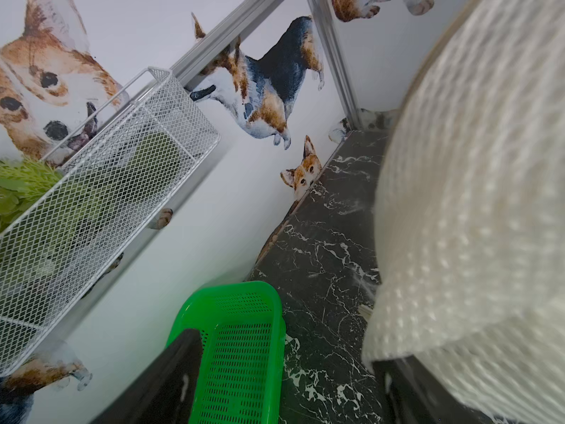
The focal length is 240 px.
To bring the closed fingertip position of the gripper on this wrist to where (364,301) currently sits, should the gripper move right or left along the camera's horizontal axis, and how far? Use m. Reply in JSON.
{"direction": "right", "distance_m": 0.157}

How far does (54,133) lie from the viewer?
336mm

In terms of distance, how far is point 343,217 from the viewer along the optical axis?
1.954ft

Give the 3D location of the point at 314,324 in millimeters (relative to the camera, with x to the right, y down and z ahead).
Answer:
(65, 211, 479)

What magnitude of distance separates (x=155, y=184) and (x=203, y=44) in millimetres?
262

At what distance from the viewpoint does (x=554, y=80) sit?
4.7 cm

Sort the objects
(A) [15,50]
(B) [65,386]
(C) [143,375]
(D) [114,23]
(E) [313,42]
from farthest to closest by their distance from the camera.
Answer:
(E) [313,42]
(B) [65,386]
(D) [114,23]
(A) [15,50]
(C) [143,375]

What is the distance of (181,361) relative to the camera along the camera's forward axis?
0.251 feet

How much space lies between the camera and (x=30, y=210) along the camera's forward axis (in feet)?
0.776

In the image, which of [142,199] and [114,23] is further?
[114,23]

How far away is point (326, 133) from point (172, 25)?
463mm

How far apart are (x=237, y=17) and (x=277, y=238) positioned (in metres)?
0.473

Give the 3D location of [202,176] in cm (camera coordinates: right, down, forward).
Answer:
(-16.8, -7.1, 50.4)

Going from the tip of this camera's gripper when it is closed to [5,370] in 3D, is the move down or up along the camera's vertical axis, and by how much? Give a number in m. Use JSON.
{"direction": "down", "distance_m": 0.112}

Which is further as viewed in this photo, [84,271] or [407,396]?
[84,271]

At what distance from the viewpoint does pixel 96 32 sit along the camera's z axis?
0.340 metres

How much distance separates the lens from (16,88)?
0.998 feet

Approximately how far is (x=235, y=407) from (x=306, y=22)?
0.810m

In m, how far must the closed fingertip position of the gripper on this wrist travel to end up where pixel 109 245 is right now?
0.304

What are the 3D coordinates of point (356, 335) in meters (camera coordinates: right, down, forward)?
(0.134, 0.208, 0.431)

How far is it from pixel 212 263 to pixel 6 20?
0.464m

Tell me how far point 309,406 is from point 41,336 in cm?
38.6

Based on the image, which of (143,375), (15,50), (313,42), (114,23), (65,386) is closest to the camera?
(143,375)

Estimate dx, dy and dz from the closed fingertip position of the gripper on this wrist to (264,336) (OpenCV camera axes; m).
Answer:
(-0.040, 0.200, 0.415)

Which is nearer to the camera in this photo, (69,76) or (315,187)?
(69,76)

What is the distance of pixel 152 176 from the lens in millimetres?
323

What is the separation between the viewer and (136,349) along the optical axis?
0.498 meters
